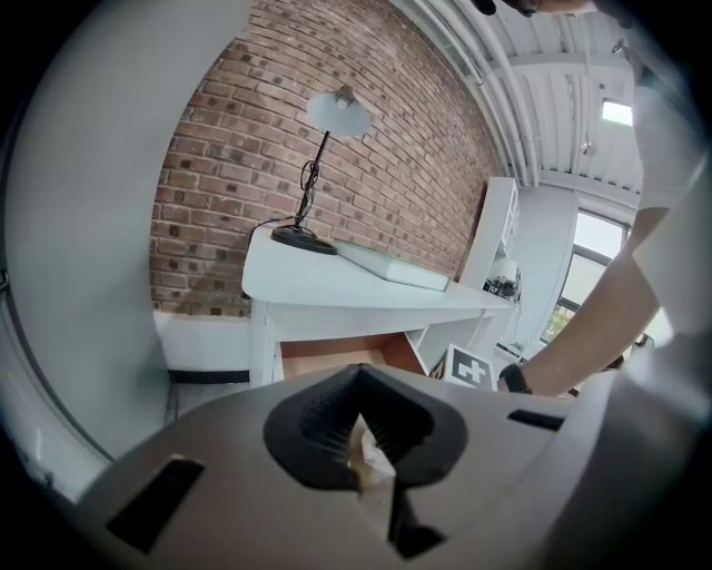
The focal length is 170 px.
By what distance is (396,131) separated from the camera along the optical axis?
2.247 feet

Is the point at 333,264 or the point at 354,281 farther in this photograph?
the point at 333,264

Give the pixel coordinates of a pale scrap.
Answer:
(367, 454)

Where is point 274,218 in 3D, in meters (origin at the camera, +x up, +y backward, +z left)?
(0.253, -0.575, 0.315)

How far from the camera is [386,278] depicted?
241 millimetres

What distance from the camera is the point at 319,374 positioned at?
93 millimetres

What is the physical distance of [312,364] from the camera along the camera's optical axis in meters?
0.320

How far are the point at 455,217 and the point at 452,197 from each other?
0.599ft

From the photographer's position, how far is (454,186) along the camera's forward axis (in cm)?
109.3

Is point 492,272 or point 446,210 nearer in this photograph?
point 446,210

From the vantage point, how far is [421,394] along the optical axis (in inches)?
2.68

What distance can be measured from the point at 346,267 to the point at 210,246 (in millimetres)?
567

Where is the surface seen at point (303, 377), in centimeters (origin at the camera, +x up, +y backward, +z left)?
(-5.3, -8.8, 3.1)

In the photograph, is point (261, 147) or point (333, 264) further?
point (261, 147)

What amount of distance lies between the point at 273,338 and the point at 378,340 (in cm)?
27.8

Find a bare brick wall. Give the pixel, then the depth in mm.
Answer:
(244,144), 411 mm

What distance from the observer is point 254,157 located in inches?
17.71

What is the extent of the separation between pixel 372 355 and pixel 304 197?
443 mm

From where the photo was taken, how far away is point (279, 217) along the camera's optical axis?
0.584 metres
